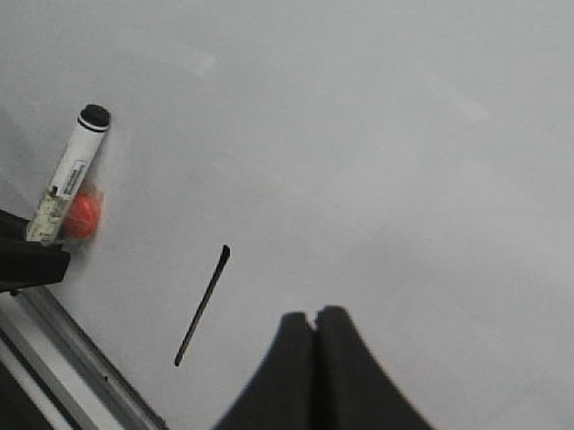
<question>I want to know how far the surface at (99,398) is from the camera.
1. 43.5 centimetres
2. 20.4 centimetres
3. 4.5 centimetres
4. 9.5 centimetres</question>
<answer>1</answer>
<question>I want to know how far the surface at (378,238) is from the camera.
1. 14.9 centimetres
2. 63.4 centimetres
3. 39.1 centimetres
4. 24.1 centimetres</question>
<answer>4</answer>
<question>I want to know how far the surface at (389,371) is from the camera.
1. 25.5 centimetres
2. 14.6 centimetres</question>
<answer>1</answer>
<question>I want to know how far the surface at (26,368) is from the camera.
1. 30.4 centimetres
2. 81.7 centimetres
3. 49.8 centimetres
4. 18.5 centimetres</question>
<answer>3</answer>
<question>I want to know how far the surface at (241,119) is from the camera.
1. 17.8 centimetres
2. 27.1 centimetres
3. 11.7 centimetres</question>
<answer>2</answer>
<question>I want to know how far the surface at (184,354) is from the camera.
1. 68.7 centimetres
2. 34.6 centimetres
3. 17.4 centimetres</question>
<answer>2</answer>
